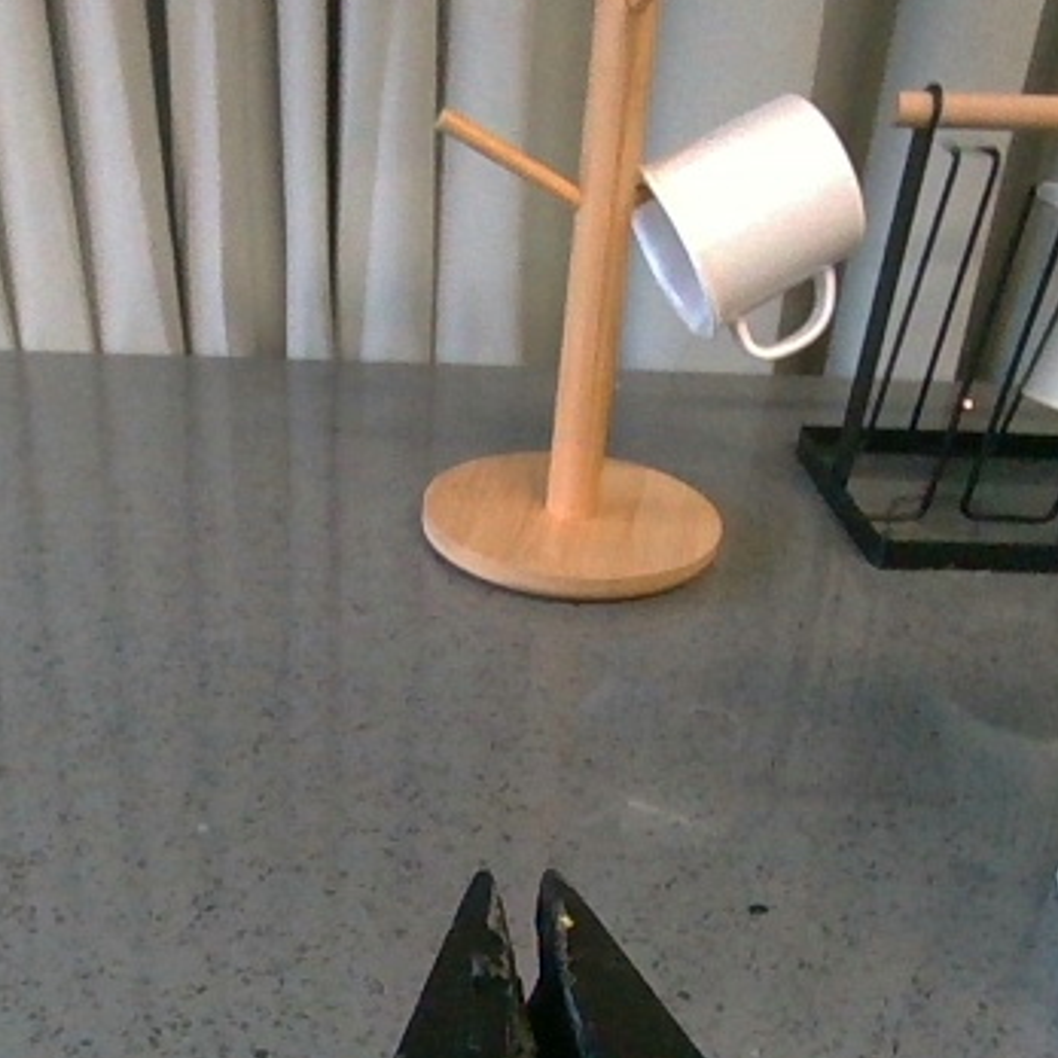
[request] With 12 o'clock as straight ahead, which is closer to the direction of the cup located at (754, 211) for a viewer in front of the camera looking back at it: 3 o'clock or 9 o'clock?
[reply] 9 o'clock
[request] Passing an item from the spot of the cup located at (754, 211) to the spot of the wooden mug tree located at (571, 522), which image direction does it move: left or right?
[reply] Left
